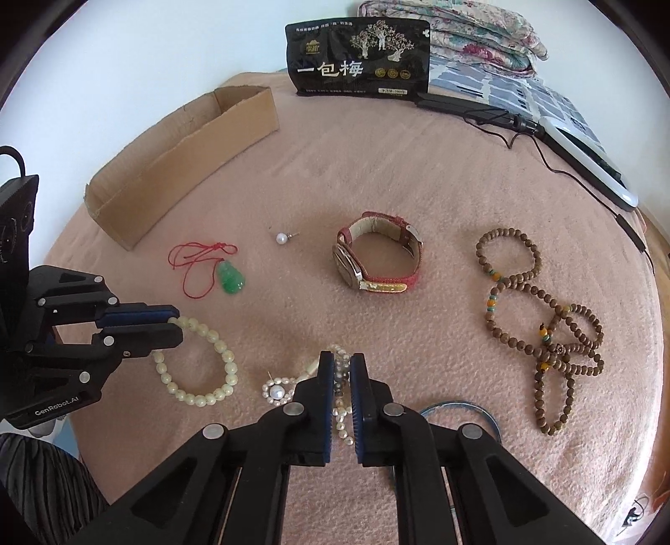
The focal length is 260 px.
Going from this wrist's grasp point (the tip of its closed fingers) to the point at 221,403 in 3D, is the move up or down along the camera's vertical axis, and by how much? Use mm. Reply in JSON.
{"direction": "down", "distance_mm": 34}

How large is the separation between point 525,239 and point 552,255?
0.035 meters

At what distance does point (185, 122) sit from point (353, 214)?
35.2 centimetres

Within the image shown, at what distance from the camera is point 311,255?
187 mm

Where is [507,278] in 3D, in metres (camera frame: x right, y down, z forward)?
(0.121, -0.009, 0.154)

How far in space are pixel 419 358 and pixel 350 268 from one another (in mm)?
69

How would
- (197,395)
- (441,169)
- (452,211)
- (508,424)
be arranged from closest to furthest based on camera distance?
(508,424) → (197,395) → (452,211) → (441,169)

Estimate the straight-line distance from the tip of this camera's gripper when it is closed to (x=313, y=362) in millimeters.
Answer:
26

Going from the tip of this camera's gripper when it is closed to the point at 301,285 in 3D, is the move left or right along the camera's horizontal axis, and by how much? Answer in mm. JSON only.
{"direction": "left", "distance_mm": 25}

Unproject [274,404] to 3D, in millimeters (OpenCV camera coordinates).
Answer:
(-37, 67, 140)

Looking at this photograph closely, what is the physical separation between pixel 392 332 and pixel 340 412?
0.057m

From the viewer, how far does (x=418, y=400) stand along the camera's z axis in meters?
0.134

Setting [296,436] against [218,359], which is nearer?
[296,436]

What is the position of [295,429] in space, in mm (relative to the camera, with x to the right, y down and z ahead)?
(-14, 44, 74)

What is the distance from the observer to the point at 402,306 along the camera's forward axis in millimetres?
162

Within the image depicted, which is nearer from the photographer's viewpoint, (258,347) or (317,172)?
(258,347)

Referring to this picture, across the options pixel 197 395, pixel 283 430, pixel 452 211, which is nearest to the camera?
pixel 283 430

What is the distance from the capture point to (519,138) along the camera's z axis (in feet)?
0.890

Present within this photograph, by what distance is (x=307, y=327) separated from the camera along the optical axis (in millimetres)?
161

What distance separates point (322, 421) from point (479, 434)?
0.170 feet

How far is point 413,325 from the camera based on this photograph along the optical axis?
156mm

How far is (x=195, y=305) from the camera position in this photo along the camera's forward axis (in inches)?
6.90

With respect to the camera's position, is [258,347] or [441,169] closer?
[258,347]

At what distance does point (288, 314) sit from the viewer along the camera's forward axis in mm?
166

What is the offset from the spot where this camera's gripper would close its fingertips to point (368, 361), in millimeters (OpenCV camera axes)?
(17, 5, 19)

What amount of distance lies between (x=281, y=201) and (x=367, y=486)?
22.6 centimetres

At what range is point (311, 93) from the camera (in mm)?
356
